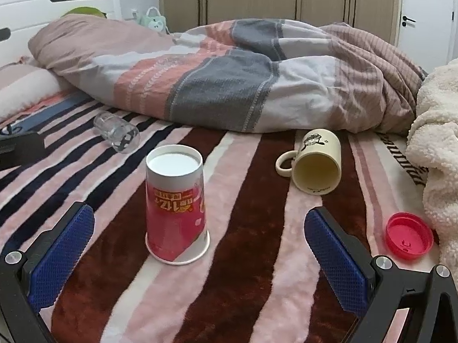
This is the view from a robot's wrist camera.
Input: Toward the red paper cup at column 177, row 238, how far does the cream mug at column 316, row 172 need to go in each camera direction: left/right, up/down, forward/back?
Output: Left by 0.214 m / down by 0.050 m / back by 0.120 m.
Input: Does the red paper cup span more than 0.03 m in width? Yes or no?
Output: Yes.
